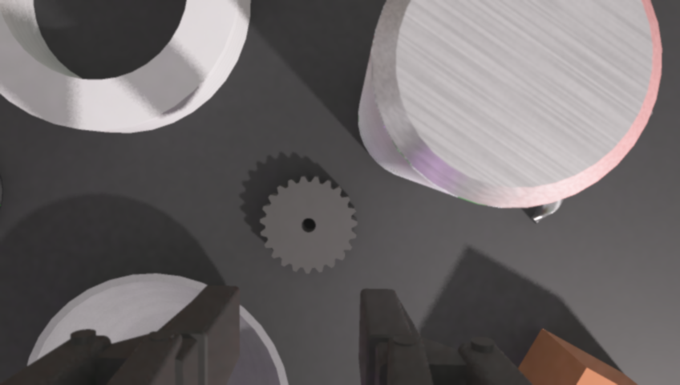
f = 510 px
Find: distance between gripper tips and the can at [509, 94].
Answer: Approximately 3.3 inches.
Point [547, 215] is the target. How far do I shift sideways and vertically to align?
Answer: Right: 3.9 inches; up: 0.8 inches.
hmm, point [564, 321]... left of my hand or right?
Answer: Right.
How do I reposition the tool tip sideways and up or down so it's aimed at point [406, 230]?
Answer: Right: 1.6 inches; up: 0.5 inches.
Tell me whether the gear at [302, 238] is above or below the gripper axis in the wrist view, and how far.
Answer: Up: 0.4 inches.
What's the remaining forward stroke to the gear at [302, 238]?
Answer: Approximately 3.0 inches.
